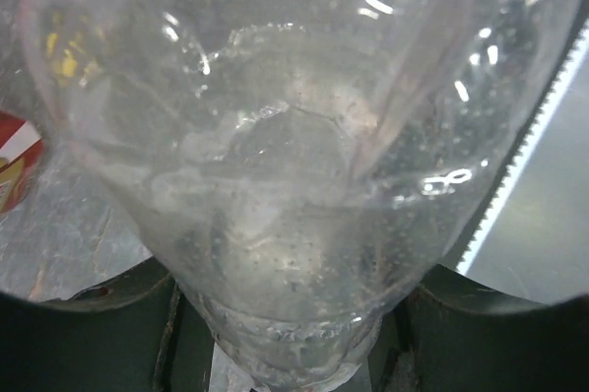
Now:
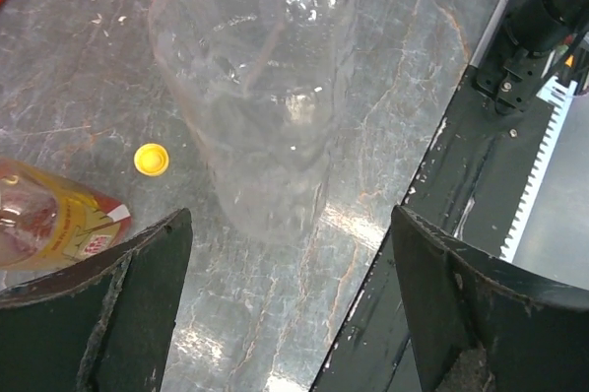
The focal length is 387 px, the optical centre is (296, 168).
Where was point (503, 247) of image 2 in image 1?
[510, 167]
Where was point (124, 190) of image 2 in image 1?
[26, 99]
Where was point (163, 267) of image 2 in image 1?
on the gripper
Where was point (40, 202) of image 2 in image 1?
out of view
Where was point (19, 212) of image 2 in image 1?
out of view
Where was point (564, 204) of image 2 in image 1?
[585, 116]
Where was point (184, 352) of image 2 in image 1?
hidden
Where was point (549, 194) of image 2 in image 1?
[571, 104]
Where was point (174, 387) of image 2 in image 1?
hidden
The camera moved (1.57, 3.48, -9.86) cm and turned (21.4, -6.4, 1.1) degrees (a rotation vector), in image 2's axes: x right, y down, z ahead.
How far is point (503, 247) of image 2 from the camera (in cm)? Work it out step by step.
Match in image 1: (510, 167)
Lens distortion: small
Corrected for the turn = (510, 167) rotated by (-21.4, 6.4, -1.1) degrees = (591, 319)
Disparity in x = 591 − 503 = 88 px
Pixels from centre = 591 − 296 = 295 px
Depth = (focal length × move right − pixels from centre × move ahead) / disparity = (387 × 1.57 − 295 × (-9.86)) / 88 = (607.59 − (-2908.7)) / 88 = 3516.29 / 88 = 40.0 cm
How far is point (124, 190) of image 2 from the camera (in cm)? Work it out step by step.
Match in image 1: (26, 99)
Lens distortion: small
Corrected for the turn = (26, 99) rotated by (-21.4, 6.4, -1.1) degrees = (85, 250)
Disparity in y = 250 − 190 = 60 px
Pixels from centre = 250 − 168 = 82 px
Depth = (focal length × move down − pixels from centre × move ahead) / disparity = (387 × 3.48 − 82 × (-9.86)) / 60 = (1346.76 − (-808.52)) / 60 = 2155.28 / 60 = 35.9 cm
